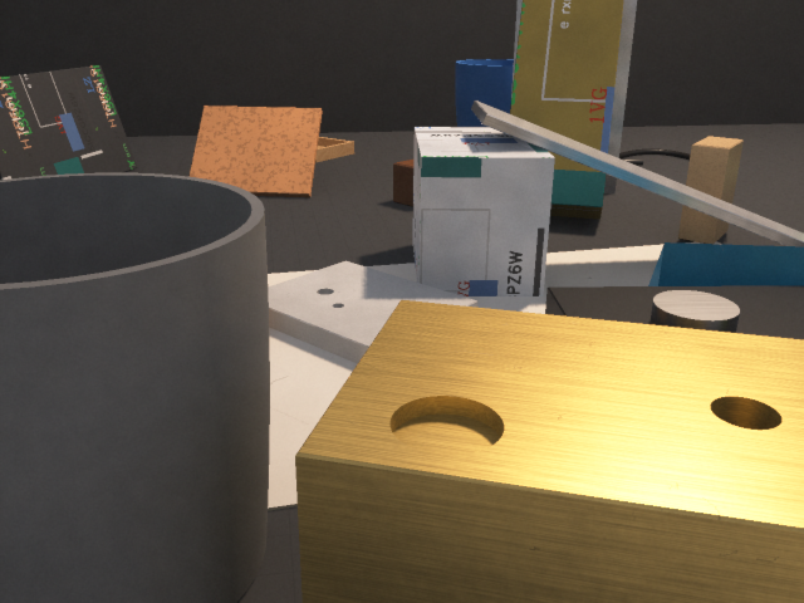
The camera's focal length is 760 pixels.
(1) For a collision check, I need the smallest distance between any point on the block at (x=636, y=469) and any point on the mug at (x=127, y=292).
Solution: 3 centimetres.
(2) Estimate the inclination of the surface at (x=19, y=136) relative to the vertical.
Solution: 16 deg.
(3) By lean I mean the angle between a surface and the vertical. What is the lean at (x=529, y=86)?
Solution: 26 deg.
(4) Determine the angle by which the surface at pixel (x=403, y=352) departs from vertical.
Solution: 90 deg.
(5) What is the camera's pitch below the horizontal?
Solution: 22 deg.
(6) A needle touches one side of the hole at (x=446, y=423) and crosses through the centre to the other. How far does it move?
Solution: 2 centimetres.
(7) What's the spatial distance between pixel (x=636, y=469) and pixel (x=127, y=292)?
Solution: 9 centimetres.
